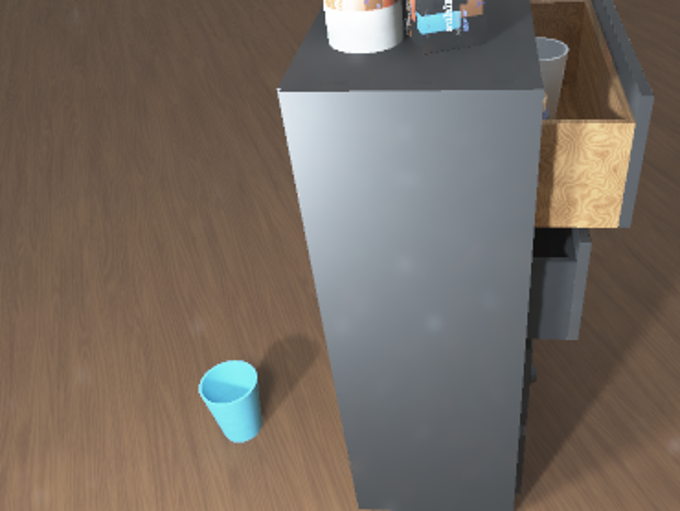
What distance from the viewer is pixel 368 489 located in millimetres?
984

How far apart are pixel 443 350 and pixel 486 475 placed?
257mm

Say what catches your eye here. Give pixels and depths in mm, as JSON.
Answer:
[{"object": "cup", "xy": [228, 388], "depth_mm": 1161}]

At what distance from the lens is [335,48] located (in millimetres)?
662

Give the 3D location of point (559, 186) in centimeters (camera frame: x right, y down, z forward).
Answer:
(21.6, -6.7, 63.6)

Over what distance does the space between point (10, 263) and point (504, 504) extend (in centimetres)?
123.2

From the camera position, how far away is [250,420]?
111.9 centimetres

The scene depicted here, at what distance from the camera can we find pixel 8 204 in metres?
1.825

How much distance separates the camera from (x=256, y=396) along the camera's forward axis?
110.6 cm

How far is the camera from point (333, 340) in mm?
791

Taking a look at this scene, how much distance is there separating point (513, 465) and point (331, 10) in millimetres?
629

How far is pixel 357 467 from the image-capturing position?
3.122 ft

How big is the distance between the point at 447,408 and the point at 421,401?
3.5 centimetres

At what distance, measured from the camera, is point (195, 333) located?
4.479 ft

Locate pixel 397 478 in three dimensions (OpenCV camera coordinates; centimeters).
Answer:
(8.4, 31.7, 95.5)

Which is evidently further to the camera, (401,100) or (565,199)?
(565,199)
